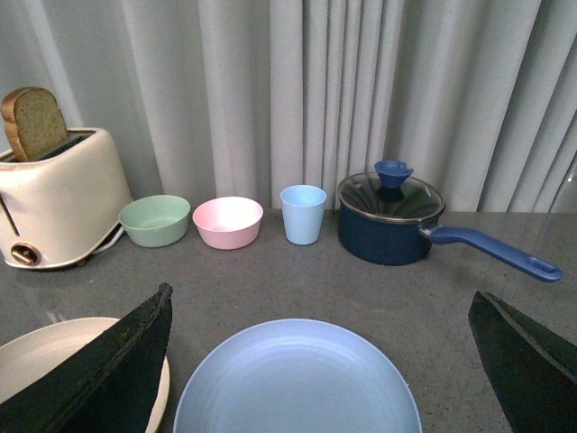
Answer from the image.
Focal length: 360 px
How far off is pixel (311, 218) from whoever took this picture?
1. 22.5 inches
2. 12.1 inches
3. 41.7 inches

1.

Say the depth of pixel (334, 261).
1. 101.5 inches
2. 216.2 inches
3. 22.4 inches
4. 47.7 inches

3.

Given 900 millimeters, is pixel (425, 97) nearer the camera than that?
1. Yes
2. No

1.

